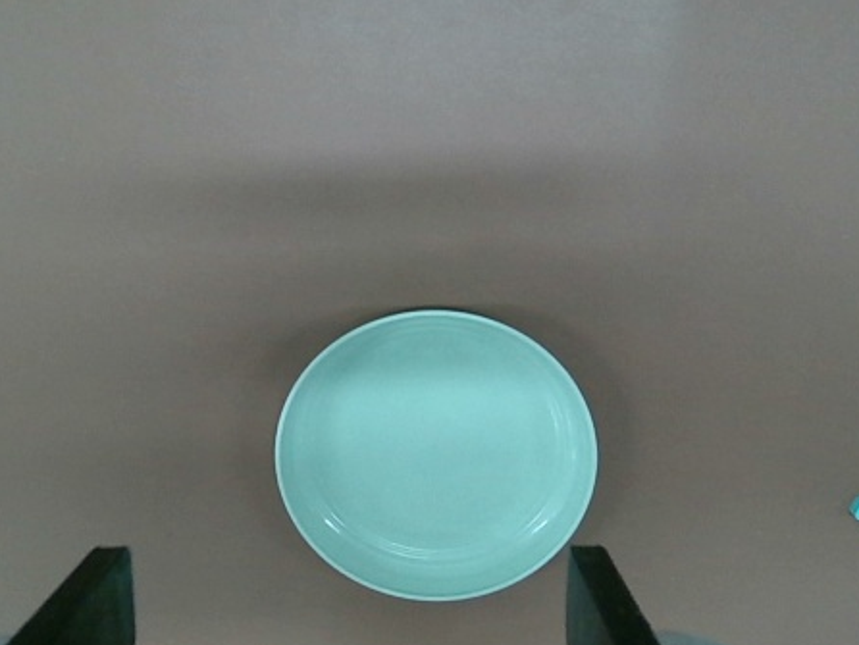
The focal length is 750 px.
Q: Which way, and how far, should the hand shift sideways to be centered on the green plate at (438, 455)?
Options: 35 millimetres to the left | 35 millimetres to the right
A: 35 millimetres to the right
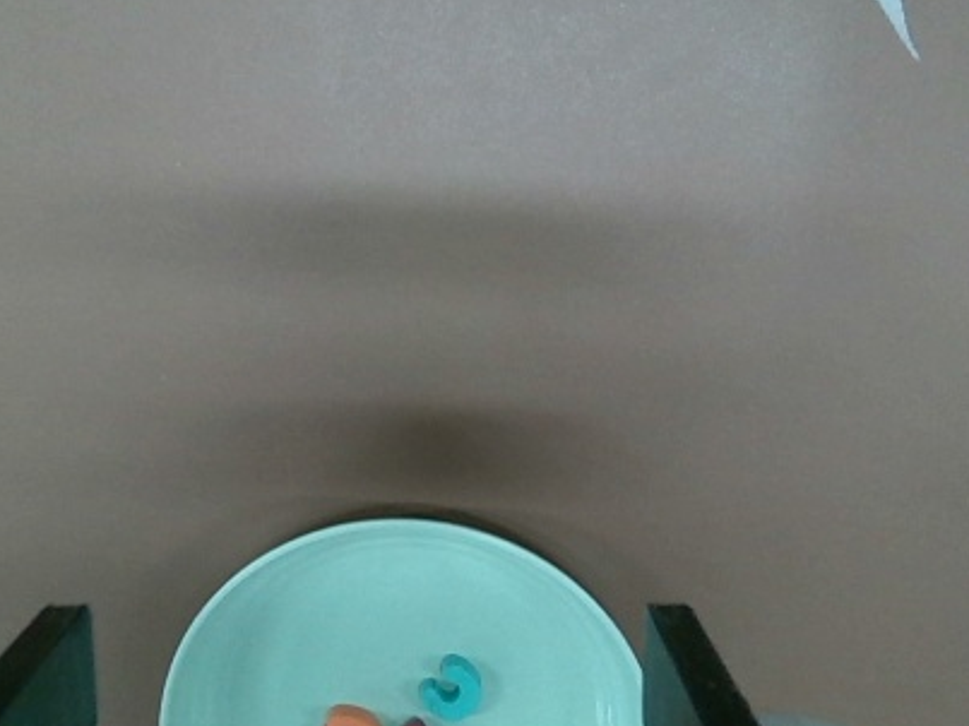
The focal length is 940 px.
Q: Which way, and how far, should the hand shift sideways to be centered on the green plate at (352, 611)?
Options: 22 millimetres to the right | 22 millimetres to the left
A: 22 millimetres to the left
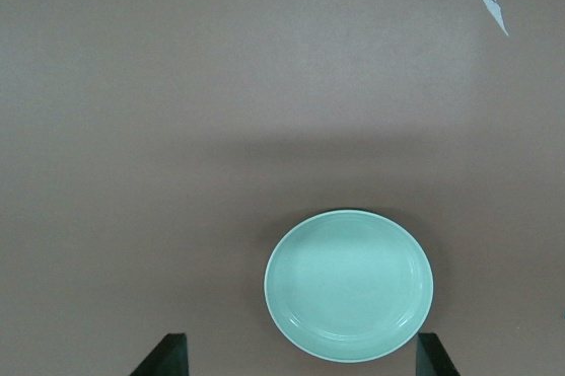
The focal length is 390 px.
Q: Which way, and how far, should the hand shift sideways to be centered on the green plate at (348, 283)?
Options: 35 millimetres to the left | 35 millimetres to the right
A: 35 millimetres to the right
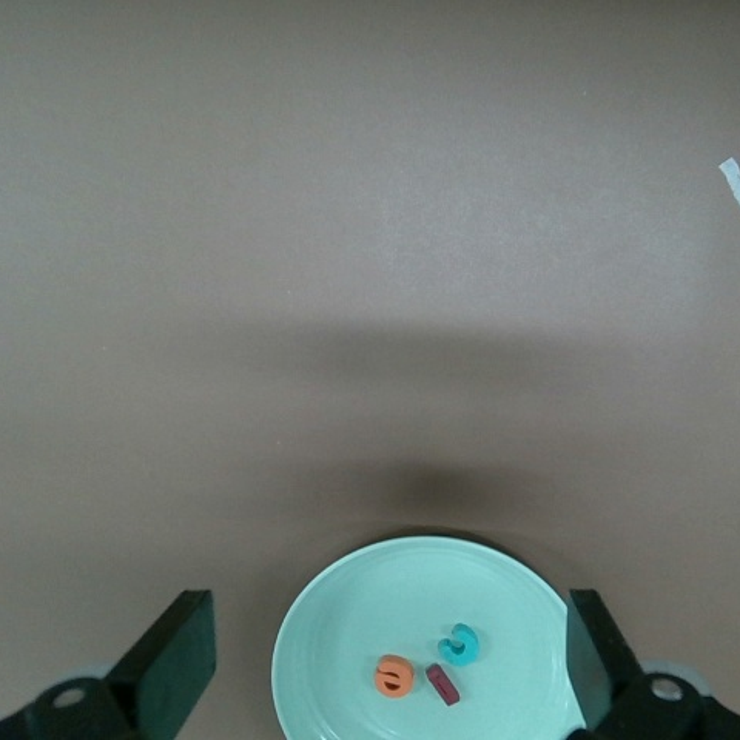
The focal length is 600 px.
Q: Which way, and how far, should the hand shift sideways to be centered on the green plate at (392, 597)?
A: 14 millimetres to the left
